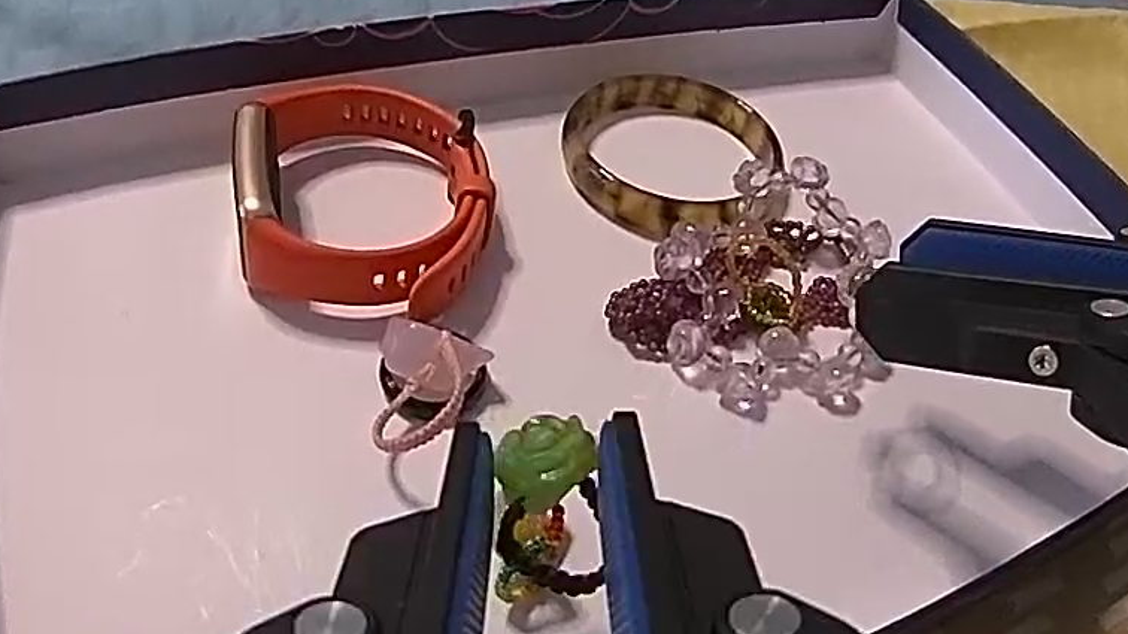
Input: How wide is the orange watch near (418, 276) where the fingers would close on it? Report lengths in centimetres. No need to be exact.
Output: 6
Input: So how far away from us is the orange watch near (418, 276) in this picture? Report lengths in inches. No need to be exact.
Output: 8
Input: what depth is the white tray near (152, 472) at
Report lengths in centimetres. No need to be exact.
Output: 17
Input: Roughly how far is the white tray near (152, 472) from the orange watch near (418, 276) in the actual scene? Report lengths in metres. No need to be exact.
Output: 0.07
